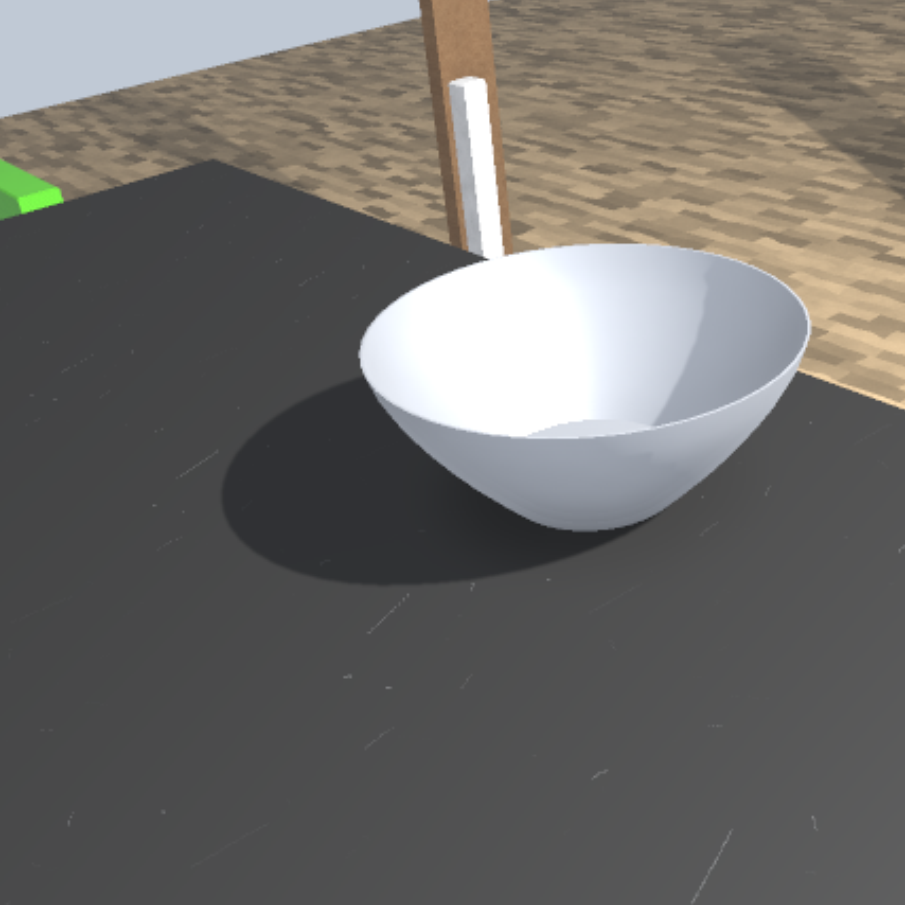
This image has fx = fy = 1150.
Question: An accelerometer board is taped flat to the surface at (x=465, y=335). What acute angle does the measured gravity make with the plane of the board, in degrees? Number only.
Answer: 32

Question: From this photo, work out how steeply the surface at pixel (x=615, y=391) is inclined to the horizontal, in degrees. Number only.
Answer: 48

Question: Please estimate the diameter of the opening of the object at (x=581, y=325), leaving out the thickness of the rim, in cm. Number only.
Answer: 24.3

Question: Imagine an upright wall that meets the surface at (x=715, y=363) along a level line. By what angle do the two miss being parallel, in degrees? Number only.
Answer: 37

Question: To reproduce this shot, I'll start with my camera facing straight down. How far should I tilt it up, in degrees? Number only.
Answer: 60

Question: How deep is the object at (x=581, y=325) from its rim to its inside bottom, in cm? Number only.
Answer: 9.4

